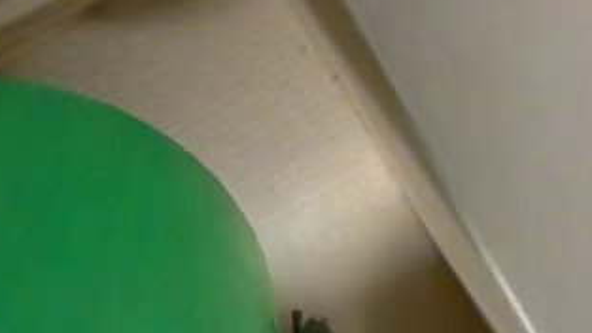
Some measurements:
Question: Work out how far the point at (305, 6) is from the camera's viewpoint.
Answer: about 0.189 m

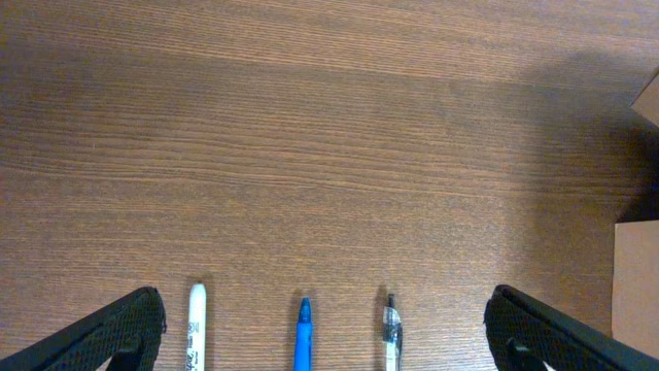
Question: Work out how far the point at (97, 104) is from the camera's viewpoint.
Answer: about 0.258 m

